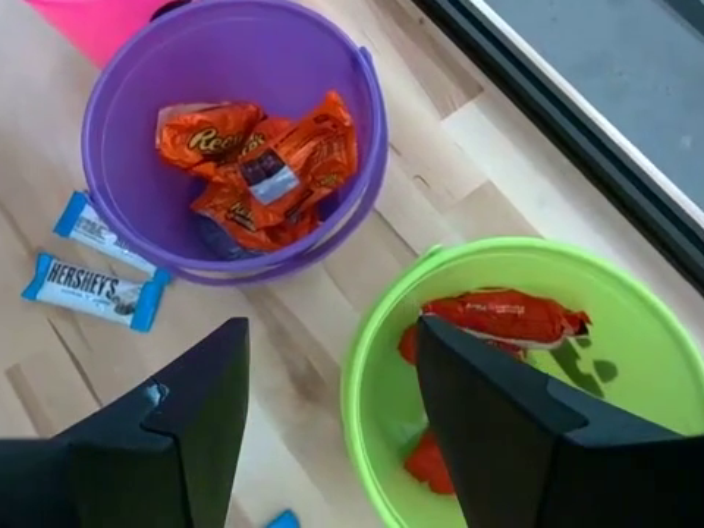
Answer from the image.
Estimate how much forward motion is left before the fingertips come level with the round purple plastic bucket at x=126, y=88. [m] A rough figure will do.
0.17 metres forward.
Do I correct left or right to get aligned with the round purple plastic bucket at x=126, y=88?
Left, that's it.
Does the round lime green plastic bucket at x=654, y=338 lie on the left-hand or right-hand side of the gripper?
That's right.
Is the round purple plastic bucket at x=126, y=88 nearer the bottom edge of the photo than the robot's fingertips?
No.
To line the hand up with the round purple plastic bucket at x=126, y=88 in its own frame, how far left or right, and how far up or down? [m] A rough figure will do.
Move 0.10 metres left and 0.05 metres up.
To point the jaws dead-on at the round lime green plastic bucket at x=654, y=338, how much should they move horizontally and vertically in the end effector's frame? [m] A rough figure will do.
Move 0.14 metres right and 0.05 metres down.
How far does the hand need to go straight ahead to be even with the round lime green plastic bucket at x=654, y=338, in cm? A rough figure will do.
8 centimetres.
